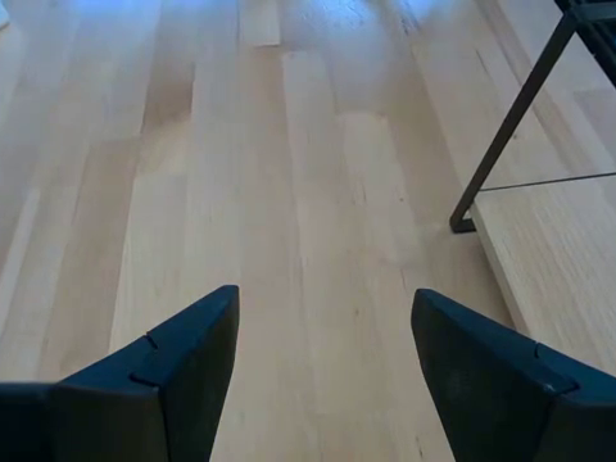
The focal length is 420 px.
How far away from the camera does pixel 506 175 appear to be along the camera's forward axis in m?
0.368

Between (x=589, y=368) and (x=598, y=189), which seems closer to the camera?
(x=589, y=368)

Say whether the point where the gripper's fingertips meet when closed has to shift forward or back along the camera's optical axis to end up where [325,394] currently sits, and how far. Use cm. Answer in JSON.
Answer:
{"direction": "forward", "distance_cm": 16.3}

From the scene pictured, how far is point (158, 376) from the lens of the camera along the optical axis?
0.194ft

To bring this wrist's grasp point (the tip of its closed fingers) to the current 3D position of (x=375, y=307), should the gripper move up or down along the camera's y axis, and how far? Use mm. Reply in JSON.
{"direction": "down", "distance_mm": 36}

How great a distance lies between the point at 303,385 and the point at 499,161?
259mm

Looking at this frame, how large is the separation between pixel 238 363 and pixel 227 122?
0.230m

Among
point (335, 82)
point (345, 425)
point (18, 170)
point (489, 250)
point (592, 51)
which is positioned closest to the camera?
point (345, 425)

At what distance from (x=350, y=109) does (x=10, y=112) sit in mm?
342

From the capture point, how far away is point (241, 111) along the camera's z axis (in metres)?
0.406

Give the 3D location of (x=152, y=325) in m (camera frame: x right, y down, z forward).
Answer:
(-0.113, 0.068, 0.295)

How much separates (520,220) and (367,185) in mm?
122

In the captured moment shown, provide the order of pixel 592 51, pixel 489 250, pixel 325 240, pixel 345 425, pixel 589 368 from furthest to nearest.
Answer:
pixel 592 51
pixel 325 240
pixel 489 250
pixel 345 425
pixel 589 368

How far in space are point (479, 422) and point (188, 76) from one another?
0.437m

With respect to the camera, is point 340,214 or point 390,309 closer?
point 390,309

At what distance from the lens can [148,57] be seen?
0.449 metres

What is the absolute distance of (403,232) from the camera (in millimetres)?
337

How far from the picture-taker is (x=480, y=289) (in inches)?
12.29

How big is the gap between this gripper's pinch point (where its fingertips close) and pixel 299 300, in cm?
19.9

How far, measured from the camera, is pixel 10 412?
0.033 m

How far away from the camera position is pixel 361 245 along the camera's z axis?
33.0cm

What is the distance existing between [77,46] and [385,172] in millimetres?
377

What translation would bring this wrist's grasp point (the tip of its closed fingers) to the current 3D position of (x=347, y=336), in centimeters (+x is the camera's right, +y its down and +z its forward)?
(2.2, 5.4, 18.3)

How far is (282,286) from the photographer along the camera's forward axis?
312mm

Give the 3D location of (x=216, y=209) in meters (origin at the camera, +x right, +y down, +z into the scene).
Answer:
(-0.077, -0.018, 0.346)

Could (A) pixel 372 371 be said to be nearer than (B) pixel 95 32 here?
Yes

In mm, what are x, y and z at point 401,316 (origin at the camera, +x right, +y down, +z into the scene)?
(66, 61, 301)
